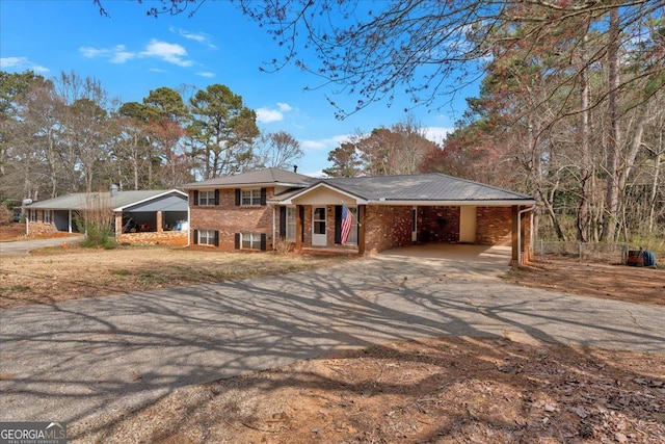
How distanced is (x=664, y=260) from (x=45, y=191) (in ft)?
164

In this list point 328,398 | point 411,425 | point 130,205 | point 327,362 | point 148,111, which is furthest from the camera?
point 148,111

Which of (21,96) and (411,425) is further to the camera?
(21,96)

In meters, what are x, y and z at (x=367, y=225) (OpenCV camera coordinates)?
(1.49, 0.13, 15.23)

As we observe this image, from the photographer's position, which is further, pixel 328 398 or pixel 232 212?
pixel 232 212

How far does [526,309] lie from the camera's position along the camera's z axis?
673cm

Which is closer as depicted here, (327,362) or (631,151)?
(327,362)

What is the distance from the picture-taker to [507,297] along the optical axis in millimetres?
7695

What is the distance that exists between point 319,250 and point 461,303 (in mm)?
9573

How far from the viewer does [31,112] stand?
3300 cm

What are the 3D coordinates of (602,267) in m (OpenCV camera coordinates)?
(9.60, 1.63, 12.70)

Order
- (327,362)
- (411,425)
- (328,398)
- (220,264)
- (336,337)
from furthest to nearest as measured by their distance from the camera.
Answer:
(220,264), (336,337), (327,362), (328,398), (411,425)

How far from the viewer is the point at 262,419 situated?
2.98m

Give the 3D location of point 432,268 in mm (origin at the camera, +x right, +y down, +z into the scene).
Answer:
(3297, 1537, 11727)

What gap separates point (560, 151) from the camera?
1719cm

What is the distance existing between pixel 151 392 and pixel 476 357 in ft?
11.8

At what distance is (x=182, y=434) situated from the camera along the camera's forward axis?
9.12 ft

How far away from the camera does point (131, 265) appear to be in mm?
12523

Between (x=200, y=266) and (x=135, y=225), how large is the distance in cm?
1907

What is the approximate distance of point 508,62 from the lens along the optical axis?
19.0ft

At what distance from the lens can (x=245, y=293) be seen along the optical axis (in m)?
8.07

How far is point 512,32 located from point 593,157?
44.3 ft

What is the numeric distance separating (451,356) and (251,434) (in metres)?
2.63
